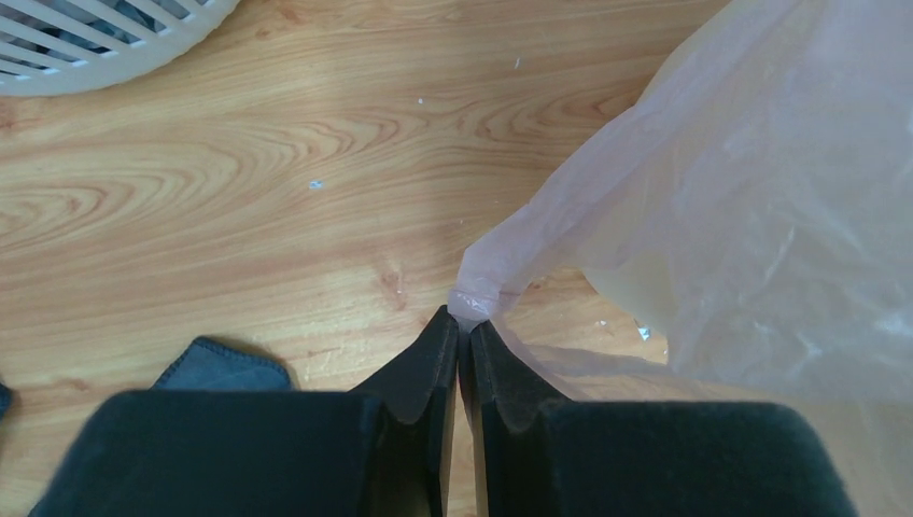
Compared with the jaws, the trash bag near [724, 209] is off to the right.
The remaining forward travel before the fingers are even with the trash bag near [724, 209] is thirteen centimetres.
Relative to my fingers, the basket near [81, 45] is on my left.
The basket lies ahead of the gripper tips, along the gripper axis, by eleven centimetres.
